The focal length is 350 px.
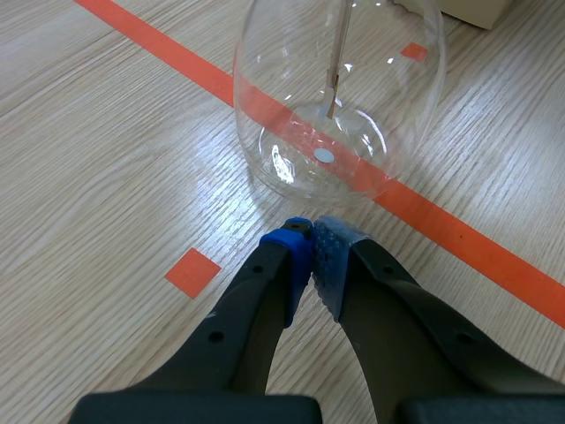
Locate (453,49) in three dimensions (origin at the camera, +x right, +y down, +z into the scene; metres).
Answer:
(0.119, -0.120, 0.244)

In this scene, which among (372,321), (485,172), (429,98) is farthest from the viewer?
(429,98)

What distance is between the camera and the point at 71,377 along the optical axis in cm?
14.9

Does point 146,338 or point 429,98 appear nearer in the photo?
point 146,338

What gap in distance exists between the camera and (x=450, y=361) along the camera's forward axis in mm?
72

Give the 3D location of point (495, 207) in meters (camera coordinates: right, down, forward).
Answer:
(0.113, -0.007, 0.185)

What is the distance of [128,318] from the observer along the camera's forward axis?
16.1 centimetres

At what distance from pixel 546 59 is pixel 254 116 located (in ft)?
0.678

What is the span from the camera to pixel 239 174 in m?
0.197

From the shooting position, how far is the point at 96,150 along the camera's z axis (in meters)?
0.205

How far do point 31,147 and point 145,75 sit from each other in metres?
0.084

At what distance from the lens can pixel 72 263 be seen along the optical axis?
0.173m

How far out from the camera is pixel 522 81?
0.750 ft

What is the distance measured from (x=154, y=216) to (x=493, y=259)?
6.92 inches

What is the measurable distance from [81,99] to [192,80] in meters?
0.072

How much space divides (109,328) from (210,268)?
5.3 centimetres

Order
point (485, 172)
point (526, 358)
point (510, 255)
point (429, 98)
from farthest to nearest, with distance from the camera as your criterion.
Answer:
point (429, 98), point (485, 172), point (510, 255), point (526, 358)

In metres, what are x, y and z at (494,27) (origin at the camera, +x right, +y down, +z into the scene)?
(0.155, -0.142, 0.254)

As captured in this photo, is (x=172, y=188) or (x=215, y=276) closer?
(x=215, y=276)

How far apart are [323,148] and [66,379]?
17.0 cm

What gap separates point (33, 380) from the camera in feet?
0.489

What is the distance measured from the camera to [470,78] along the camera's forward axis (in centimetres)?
23.1

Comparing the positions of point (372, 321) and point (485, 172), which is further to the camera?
point (485, 172)
